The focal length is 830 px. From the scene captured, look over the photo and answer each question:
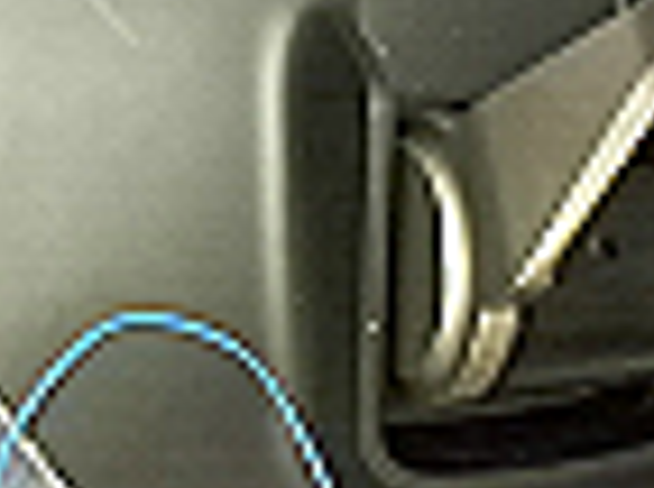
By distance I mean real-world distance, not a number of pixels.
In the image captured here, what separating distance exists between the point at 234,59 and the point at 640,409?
28.5 centimetres

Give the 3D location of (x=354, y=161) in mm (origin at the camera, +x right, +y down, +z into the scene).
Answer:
(12, -34, 348)

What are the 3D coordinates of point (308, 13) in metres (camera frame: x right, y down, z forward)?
(-0.007, -0.101, 0.375)

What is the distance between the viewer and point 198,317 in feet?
1.169

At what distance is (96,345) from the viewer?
33.9 cm

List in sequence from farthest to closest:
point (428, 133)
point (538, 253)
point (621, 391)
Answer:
point (621, 391) → point (428, 133) → point (538, 253)

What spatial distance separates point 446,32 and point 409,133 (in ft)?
0.361

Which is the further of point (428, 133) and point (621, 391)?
point (621, 391)

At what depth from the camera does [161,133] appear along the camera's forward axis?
14.01 inches

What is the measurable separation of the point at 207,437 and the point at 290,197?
10.9 centimetres

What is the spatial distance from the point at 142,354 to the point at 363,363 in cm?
9.1

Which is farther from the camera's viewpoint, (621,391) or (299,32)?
(621,391)

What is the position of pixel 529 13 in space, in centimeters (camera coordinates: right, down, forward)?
(11.1, -12.5, 45.0)

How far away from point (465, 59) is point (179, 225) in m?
0.178

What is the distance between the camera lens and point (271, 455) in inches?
14.28

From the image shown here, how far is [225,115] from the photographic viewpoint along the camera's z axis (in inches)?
14.38

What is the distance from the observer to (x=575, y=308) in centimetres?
32.5

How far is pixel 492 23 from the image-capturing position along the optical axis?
0.441 m

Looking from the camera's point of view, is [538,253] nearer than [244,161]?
Yes

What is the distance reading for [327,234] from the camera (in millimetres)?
358

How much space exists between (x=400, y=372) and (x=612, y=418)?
0.163 metres

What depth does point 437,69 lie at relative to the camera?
1.402 ft

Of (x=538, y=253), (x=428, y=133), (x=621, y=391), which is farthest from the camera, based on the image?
(x=621, y=391)
